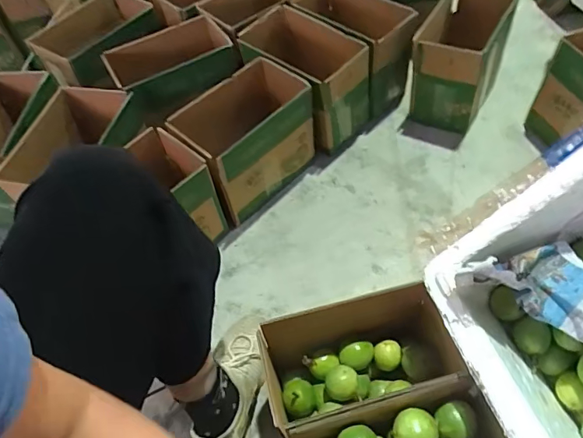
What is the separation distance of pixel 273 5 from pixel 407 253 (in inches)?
22.98

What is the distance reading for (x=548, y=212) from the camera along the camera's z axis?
49.7cm

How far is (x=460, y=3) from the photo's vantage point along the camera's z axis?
102.0cm

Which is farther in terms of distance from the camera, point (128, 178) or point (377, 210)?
point (377, 210)

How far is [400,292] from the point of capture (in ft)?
1.926

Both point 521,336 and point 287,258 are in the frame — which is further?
point 287,258

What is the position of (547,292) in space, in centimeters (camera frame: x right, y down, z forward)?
(29.8, 8.5, 51.3)

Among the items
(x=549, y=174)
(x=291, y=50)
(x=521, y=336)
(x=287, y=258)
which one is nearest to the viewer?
(x=549, y=174)

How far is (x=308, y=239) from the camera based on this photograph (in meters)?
0.871

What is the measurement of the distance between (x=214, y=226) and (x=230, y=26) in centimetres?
42.0

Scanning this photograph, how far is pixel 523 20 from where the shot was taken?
1.219 m

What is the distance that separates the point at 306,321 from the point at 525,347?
0.924 ft

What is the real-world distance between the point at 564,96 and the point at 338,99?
0.463 meters

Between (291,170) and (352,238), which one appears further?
(291,170)

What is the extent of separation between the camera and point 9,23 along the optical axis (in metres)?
1.165

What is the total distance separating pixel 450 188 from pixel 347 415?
1.920 ft

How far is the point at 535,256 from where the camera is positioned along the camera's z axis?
520 mm

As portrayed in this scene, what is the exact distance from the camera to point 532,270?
0.532 metres

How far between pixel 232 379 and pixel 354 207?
0.423 meters

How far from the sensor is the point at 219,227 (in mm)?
885

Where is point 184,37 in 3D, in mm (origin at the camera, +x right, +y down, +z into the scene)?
(-213, -365, 963)

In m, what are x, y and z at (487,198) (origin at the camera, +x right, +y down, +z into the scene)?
(0.230, -0.024, 0.527)

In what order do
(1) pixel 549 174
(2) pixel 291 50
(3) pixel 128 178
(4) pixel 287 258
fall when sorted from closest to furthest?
(3) pixel 128 178 → (1) pixel 549 174 → (4) pixel 287 258 → (2) pixel 291 50
